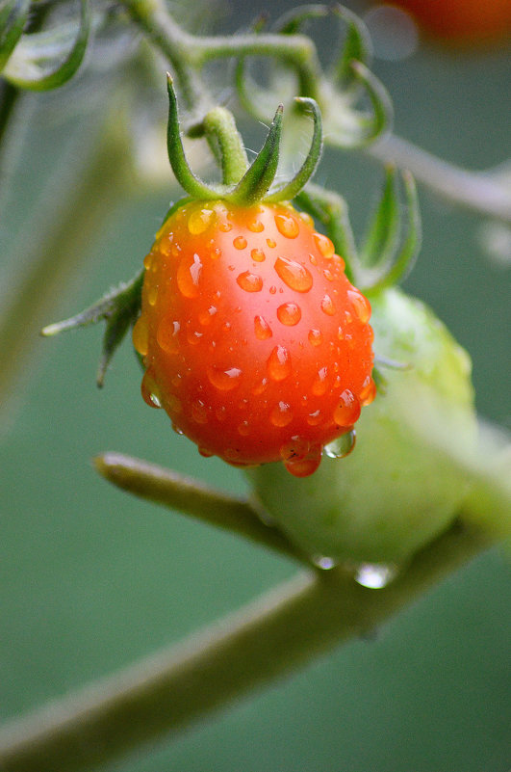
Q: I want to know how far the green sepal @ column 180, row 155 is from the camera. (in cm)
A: I'd estimate 14 centimeters.
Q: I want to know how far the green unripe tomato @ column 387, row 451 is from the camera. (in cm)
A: I'd estimate 16 centimeters.
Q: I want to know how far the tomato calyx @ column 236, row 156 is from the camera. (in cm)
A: I'd estimate 14 centimeters.
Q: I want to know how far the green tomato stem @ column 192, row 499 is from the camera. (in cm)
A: I'd estimate 17 centimeters.
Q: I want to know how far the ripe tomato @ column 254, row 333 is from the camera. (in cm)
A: I'd estimate 13 centimeters.
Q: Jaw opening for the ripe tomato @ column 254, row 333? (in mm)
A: I'd put it at 23 millimeters.
